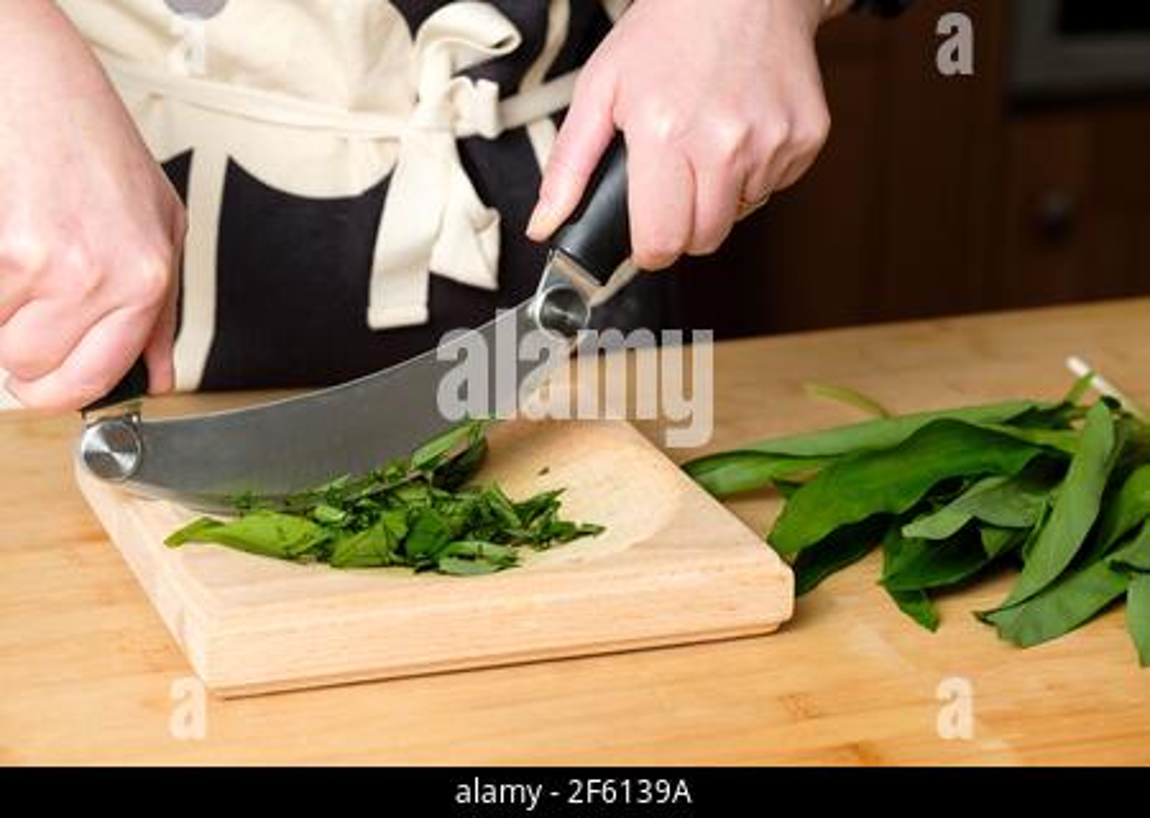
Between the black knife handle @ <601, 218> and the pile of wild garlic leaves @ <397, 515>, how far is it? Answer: 0.15 m
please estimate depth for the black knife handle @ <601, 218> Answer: 1.28 m
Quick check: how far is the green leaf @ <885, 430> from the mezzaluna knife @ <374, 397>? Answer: 0.21 m
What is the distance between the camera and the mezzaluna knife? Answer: 1.28 m
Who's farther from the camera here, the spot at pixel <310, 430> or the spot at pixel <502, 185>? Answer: the spot at pixel <502, 185>
